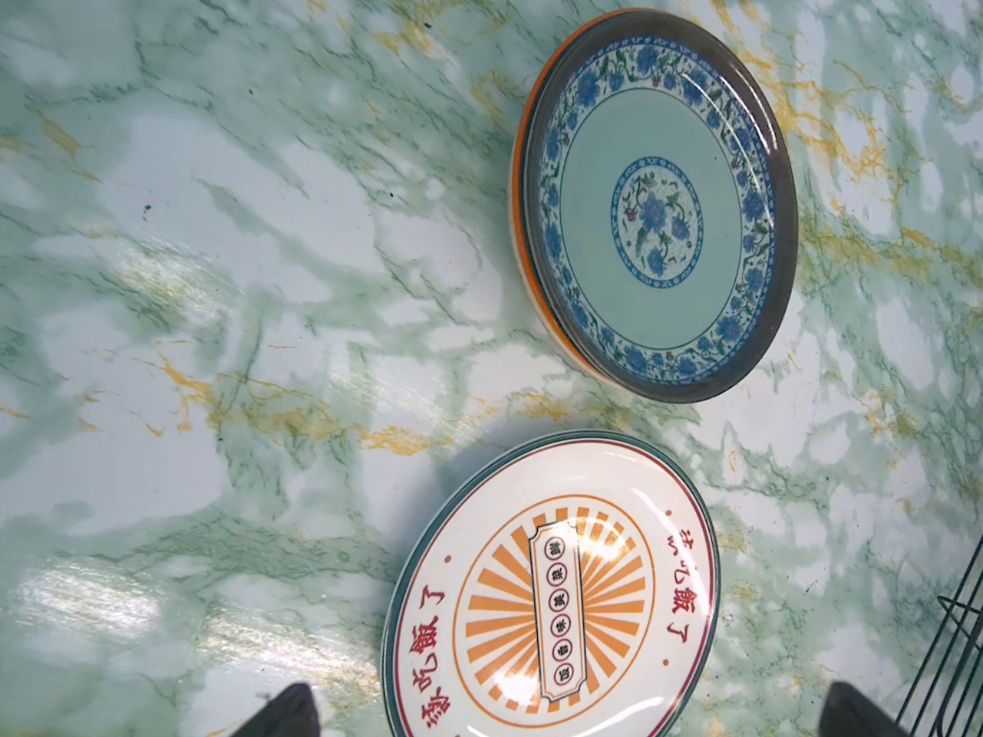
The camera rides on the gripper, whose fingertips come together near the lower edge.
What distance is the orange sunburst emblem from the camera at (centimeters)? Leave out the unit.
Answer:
26.2
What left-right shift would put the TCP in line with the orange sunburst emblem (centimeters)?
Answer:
0.3 to the left
